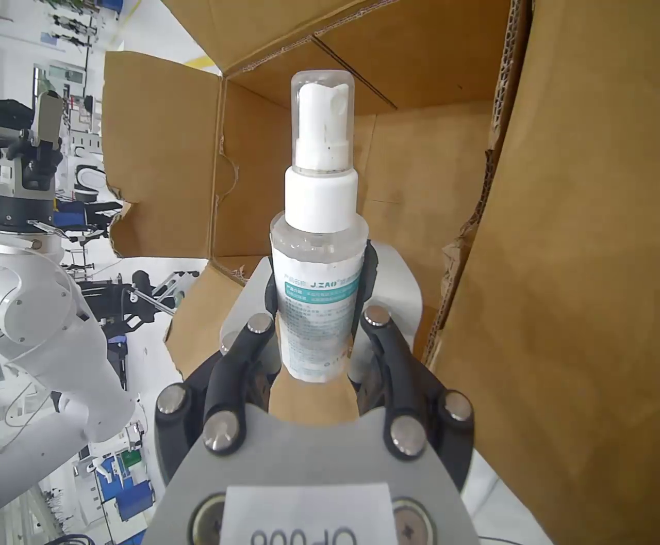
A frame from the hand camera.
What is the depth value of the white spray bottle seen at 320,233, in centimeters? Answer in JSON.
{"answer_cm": 9.5}

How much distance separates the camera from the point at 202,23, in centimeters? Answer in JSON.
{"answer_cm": 22.4}

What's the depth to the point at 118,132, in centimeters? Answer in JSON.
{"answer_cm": 25.0}

